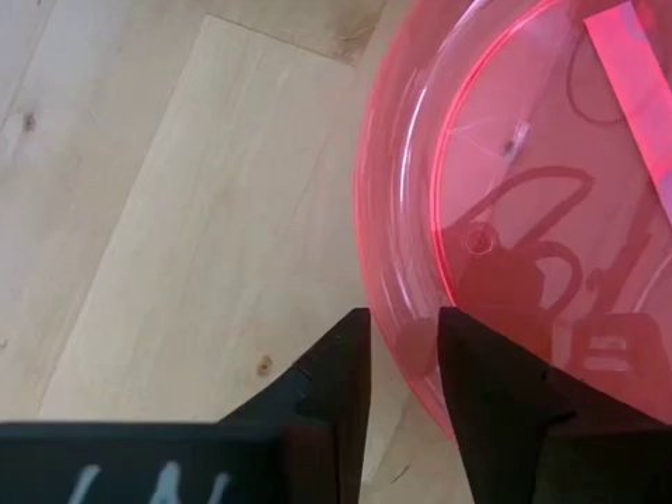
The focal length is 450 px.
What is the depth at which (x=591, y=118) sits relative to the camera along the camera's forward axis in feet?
0.365

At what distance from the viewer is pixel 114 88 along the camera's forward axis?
0.448 ft

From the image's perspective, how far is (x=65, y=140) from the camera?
0.454 ft

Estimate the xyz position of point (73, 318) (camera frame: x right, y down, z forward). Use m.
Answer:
(-0.076, 0.019, 0.135)

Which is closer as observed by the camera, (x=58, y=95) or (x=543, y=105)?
(x=543, y=105)

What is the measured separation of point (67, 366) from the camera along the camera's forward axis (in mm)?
134

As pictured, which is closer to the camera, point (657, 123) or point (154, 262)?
point (657, 123)

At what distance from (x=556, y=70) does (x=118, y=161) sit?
123 millimetres

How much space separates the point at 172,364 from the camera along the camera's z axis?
0.129m

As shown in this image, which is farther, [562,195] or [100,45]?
[100,45]

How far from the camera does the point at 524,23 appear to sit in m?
0.115

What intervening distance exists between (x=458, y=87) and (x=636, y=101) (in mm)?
44

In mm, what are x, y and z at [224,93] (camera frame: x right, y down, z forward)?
(-31, -45, 130)

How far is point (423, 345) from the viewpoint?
115 mm

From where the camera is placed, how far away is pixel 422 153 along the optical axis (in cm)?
11.8

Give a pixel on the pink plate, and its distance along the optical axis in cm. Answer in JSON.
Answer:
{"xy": [581, 210], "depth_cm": 11.1}

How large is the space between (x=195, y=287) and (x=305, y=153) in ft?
0.159

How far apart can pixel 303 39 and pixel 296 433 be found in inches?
4.54
